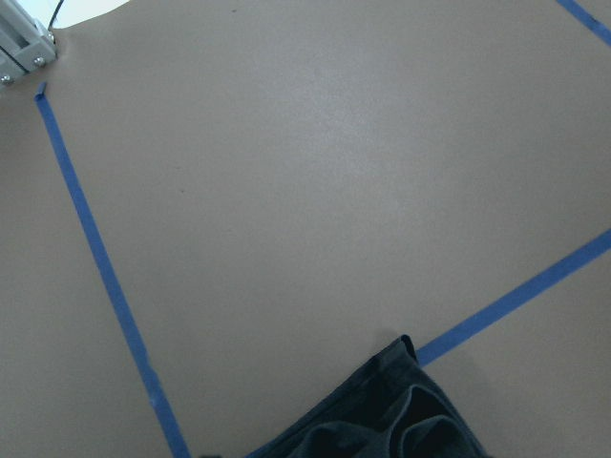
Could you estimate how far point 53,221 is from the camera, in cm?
34.0 centimetres from the camera.

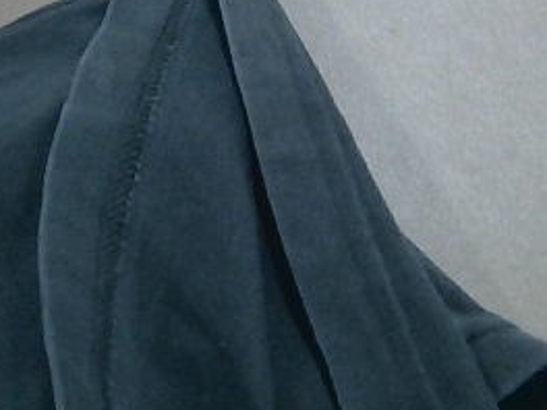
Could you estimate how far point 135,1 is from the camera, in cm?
28.2 centimetres from the camera.

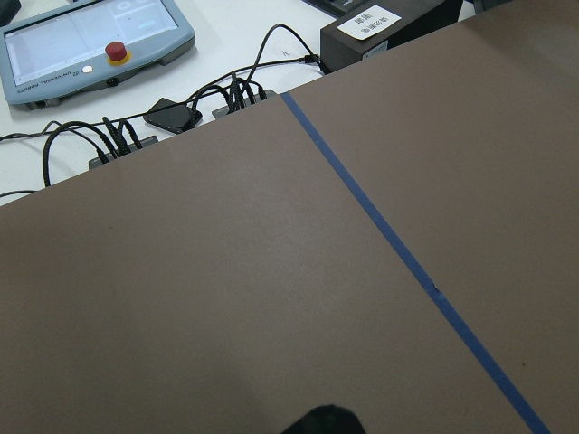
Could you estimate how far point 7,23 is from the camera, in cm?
76.9 centimetres from the camera.

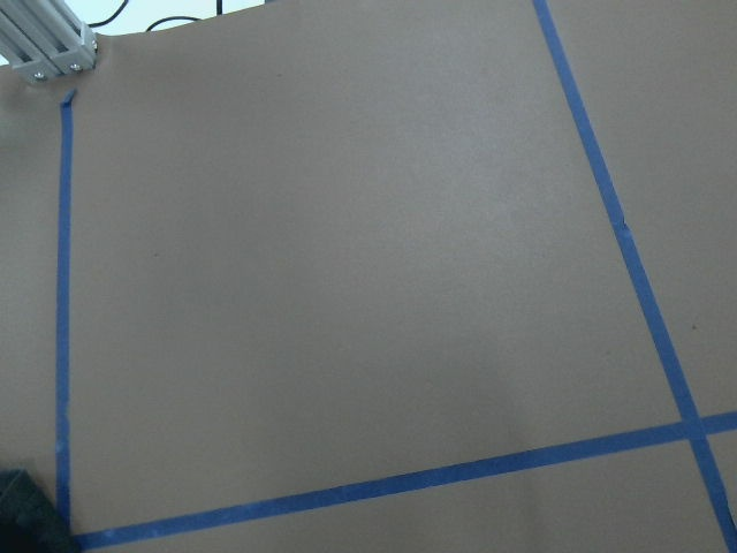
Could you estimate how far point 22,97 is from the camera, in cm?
46.3 centimetres from the camera.

